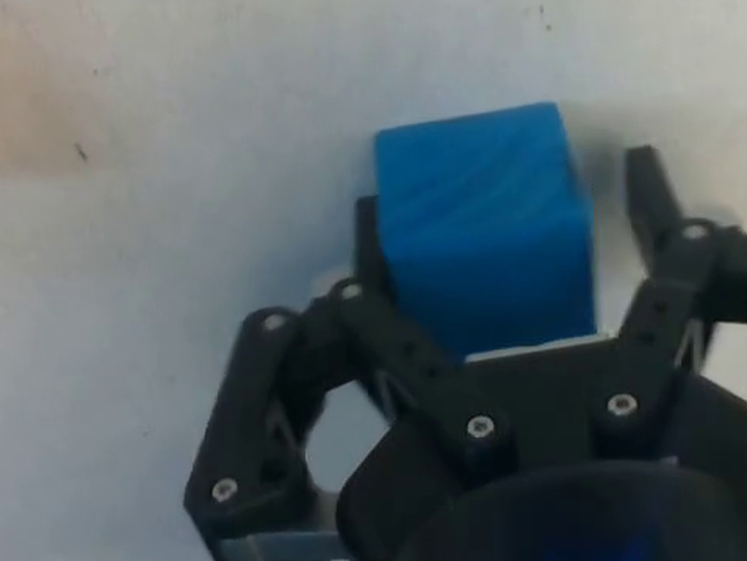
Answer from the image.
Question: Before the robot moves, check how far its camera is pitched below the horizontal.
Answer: 49°

